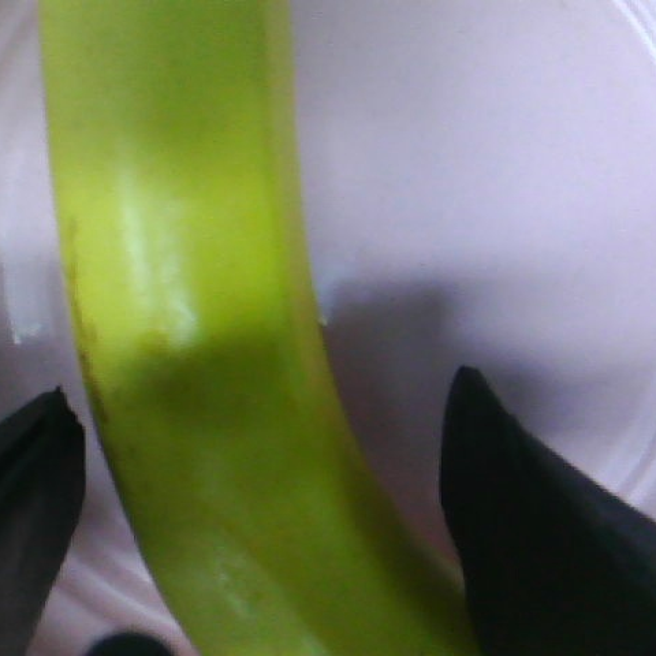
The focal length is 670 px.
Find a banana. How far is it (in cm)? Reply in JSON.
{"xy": [280, 552], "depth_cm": 9.5}
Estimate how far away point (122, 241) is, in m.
0.09
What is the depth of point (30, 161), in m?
0.12
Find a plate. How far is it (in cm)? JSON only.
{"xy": [507, 157], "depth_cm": 13.5}
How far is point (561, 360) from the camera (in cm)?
14.4
